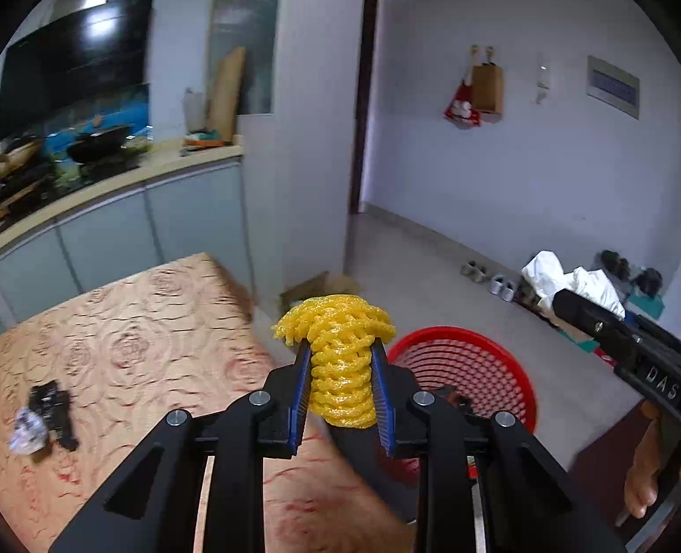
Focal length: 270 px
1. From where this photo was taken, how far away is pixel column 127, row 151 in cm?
86.4 cm
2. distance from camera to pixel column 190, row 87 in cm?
98.8 cm
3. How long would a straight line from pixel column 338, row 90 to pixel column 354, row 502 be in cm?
99.1 cm
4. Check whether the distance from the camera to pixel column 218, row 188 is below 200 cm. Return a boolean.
true
